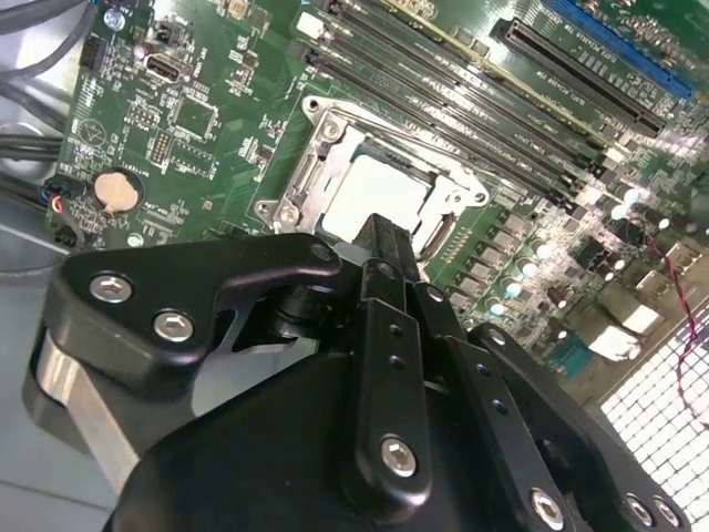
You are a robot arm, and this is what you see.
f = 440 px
sensor-to-spot at (166, 418) distance: 6.7cm
the spot at (456, 364) or the spot at (278, 149) nearer camera: the spot at (456, 364)
viewer distance to the spot at (23, 161): 22.4cm
sensor-to-spot at (119, 123) distance: 20.3cm
the spot at (527, 224) depth value: 23.4cm
